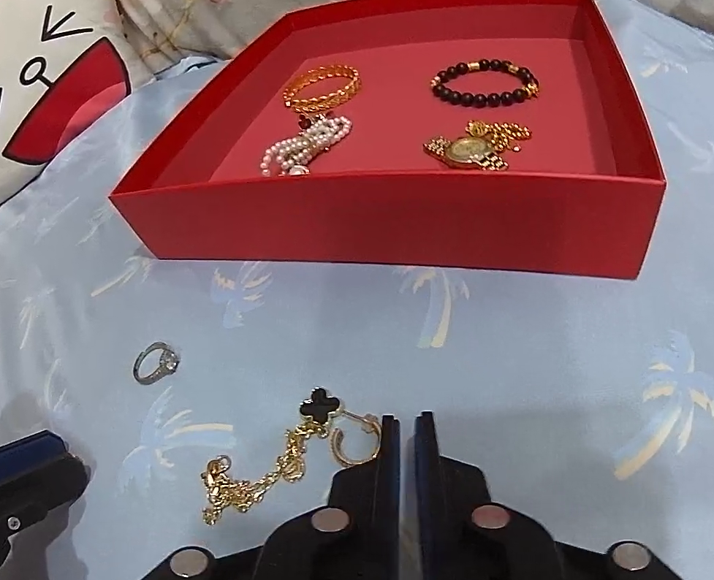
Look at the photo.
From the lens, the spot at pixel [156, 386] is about 17.2 cm away.
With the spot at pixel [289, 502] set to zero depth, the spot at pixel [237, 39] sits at 37.3 cm.
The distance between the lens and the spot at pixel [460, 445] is 12.7 cm.
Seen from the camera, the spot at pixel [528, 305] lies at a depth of 15.7 cm.
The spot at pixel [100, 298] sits 22.8 cm from the camera.
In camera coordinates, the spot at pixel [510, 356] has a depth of 14.4 cm.
